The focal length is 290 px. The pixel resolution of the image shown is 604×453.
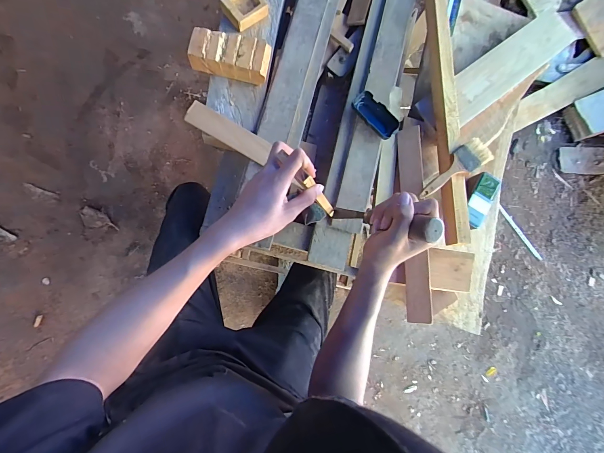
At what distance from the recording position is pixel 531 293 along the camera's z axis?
4.246 ft

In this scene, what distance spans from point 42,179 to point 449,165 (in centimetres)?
143.9

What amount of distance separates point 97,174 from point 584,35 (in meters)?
2.200

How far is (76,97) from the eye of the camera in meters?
1.214

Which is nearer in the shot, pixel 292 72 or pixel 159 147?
pixel 292 72

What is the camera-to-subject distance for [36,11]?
1.222 metres

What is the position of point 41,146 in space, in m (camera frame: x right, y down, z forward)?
(-1.031, -0.318, 1.168)

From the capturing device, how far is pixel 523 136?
4.815 feet

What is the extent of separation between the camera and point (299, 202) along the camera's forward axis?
0.392 m

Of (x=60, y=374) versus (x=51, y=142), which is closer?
(x=60, y=374)

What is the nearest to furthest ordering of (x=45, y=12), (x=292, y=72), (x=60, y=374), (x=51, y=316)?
(x=60, y=374) < (x=292, y=72) < (x=51, y=316) < (x=45, y=12)

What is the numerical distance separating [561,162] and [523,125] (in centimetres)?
24.2

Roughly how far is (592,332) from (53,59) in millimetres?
2534

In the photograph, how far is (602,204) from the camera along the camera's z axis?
129.6cm

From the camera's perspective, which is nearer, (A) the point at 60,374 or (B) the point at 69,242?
(A) the point at 60,374

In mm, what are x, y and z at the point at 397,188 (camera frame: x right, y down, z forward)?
(210, -83, 649)

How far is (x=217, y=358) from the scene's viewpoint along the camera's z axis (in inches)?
21.66

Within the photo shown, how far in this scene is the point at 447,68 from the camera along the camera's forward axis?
64.1 centimetres

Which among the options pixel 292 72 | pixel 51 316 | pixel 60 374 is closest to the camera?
pixel 60 374

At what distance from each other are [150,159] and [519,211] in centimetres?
164.3

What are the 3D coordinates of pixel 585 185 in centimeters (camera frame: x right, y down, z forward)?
(127.5, -18.3, 132.6)

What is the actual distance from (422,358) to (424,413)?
0.213 meters

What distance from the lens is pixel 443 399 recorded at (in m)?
1.225
